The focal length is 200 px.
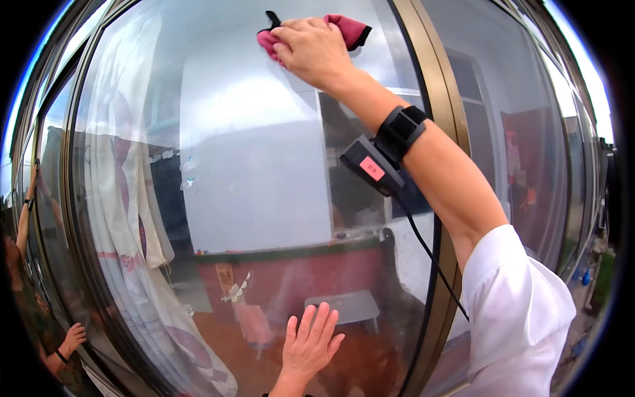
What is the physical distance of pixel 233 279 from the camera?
1605mm

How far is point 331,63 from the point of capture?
18.9 cm

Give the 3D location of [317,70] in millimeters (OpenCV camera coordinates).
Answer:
(7, -143, 191)

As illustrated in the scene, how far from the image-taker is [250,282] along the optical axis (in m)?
0.278

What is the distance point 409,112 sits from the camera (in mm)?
166

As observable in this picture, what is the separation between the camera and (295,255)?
1.420 metres

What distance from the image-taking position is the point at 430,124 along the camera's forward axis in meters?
0.166

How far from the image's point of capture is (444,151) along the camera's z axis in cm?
15.6

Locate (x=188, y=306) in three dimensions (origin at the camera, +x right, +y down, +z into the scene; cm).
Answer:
(-22.2, 19.0, 28.1)

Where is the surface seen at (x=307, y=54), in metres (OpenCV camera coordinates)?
(-0.005, -0.165, 0.188)

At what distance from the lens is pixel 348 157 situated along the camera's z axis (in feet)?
0.634

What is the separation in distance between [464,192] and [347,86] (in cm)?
15.4

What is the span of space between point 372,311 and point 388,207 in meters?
0.870

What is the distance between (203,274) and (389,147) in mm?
2275

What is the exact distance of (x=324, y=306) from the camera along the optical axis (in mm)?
277
